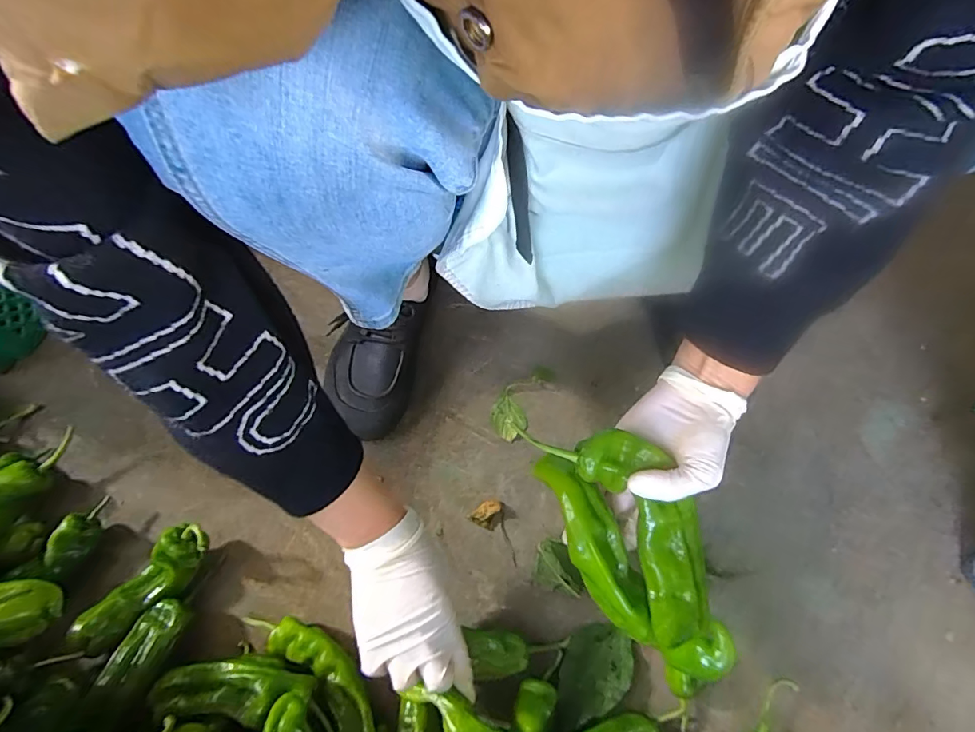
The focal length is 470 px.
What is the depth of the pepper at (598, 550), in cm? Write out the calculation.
Opposite edges: (553, 456), (641, 643)
Actual span ≈ 15.9 cm
Apparent span = √((641 - 553)² + (643 - 456)²) = 207 px
Depth = focal length · actual span / apparent span = 470 · 15.9 / 207 = 36.1 cm
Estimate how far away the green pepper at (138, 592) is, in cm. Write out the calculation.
Opposite edges: (82, 652), (204, 530)
Actual span ≈ 16.1 cm
Apparent span = √((204 - 82)² + (652 - 530)²) = 173 px
Depth = focal length · actual span / apparent span = 470 · 16.1 / 173 = 43.7 cm
